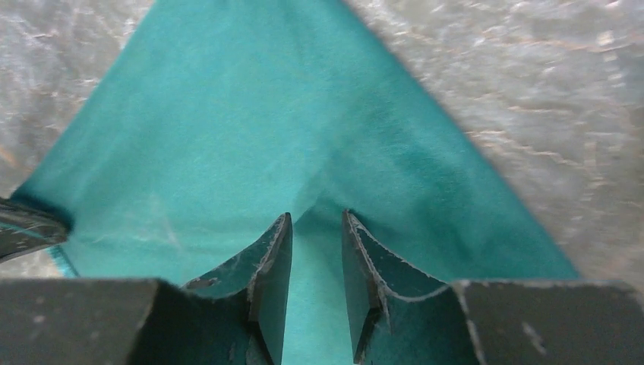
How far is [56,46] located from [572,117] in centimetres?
28.4

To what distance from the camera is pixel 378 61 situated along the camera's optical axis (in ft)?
0.472

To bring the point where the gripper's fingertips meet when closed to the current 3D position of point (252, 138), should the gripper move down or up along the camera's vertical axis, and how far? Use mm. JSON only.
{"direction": "up", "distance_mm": 40}

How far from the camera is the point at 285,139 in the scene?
0.527 ft

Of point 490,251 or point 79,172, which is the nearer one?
point 490,251

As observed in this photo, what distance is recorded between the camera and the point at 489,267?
13.5 cm

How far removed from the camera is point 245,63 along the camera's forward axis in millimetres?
164

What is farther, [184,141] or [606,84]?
[184,141]

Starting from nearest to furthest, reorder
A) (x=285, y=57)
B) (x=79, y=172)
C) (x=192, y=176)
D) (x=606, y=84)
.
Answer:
(x=606, y=84), (x=285, y=57), (x=192, y=176), (x=79, y=172)

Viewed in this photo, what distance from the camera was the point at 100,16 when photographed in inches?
7.64

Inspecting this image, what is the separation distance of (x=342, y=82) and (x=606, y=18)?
3.89 inches

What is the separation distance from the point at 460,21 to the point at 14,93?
28.3 centimetres

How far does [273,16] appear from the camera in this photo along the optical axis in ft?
0.515

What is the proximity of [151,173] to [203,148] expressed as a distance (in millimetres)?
39

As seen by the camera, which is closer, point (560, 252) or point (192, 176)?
point (560, 252)

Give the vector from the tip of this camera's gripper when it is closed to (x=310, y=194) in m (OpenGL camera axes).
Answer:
(-0.003, 0.012, -0.009)

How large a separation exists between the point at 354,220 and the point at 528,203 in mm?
69

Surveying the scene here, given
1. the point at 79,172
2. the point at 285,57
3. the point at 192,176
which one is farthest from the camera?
the point at 79,172

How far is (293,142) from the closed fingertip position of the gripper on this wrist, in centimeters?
4.0

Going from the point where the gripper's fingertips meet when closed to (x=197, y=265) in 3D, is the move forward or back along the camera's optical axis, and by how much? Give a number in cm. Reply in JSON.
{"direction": "forward", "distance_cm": 3.6}

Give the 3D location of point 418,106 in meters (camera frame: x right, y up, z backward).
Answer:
(0.042, 0.033, -0.140)

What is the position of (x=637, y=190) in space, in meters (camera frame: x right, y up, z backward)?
(0.115, -0.002, -0.118)

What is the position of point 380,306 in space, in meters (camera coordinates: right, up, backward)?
(0.012, -0.024, -0.065)

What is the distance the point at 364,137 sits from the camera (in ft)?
0.485

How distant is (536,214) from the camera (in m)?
0.129

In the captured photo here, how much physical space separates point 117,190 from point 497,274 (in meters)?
0.209

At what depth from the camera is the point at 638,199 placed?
0.388 feet
